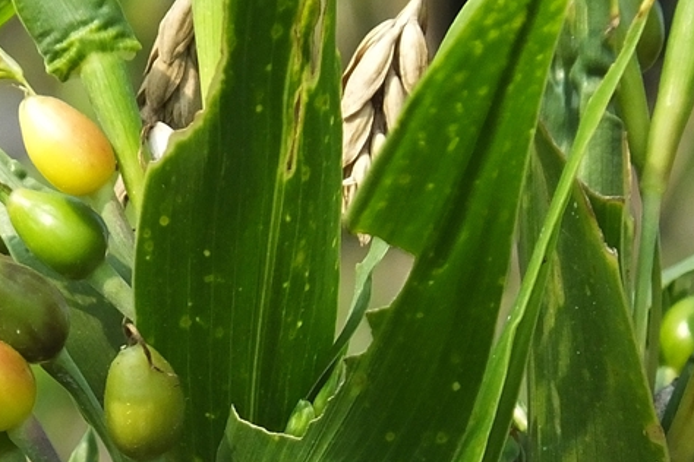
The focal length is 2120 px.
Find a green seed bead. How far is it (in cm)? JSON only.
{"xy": [142, 402], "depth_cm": 19.4}
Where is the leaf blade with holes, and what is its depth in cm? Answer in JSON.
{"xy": [420, 331], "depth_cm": 19.2}
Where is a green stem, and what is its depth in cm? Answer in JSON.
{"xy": [677, 107], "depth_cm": 22.9}
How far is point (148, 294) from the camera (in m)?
0.202
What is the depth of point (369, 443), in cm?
19.6
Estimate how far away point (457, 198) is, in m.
0.188
